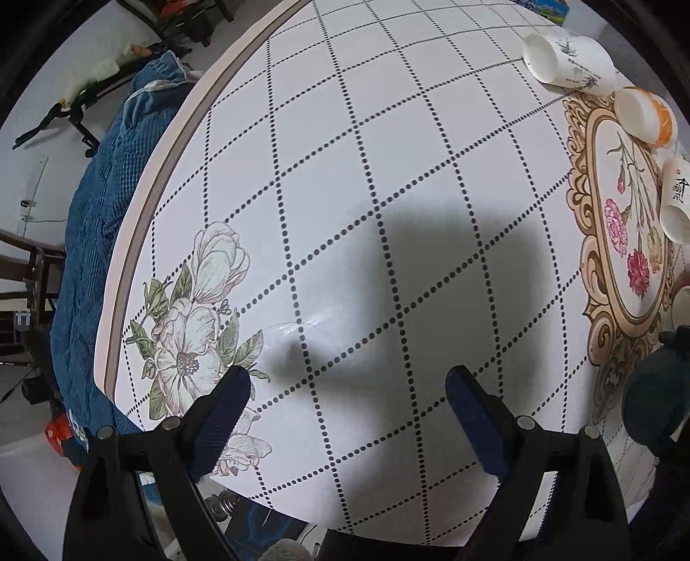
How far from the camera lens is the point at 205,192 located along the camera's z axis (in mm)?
163

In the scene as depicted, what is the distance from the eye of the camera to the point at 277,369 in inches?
5.98

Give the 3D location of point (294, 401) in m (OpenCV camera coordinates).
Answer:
(-0.032, 0.066, 0.150)

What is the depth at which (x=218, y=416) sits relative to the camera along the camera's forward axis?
80 millimetres

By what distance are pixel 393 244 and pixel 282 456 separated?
0.15m

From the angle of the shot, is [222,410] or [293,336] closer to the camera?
[222,410]

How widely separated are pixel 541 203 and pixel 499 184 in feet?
0.12

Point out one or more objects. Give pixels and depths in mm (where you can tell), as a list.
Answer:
- white tablecloth [345, 194]: 152 mm
- blue cushioned chair [103, 242]

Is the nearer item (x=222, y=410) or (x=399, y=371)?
(x=222, y=410)

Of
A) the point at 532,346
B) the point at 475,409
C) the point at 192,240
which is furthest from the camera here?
the point at 192,240

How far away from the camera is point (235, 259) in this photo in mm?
158

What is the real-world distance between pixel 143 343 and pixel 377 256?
0.632 ft

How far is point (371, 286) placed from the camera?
0.15 m

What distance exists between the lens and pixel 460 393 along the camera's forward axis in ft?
0.32

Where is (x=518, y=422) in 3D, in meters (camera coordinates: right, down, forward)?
(0.057, 0.043, 0.067)

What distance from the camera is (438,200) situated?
0.15 m

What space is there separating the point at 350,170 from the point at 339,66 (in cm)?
10.8

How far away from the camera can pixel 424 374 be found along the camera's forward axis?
143mm
